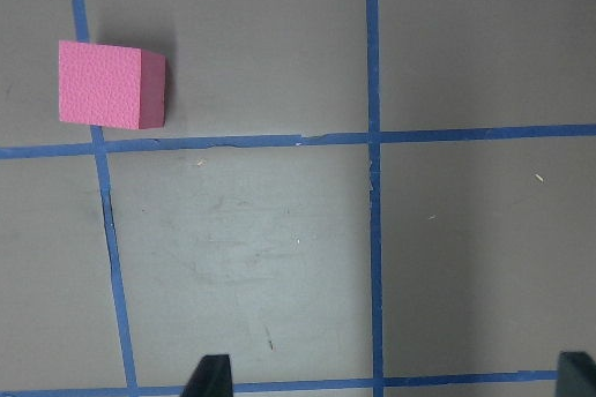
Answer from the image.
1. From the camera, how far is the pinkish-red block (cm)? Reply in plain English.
It's 40.3 cm away.
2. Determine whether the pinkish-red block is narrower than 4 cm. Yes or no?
no
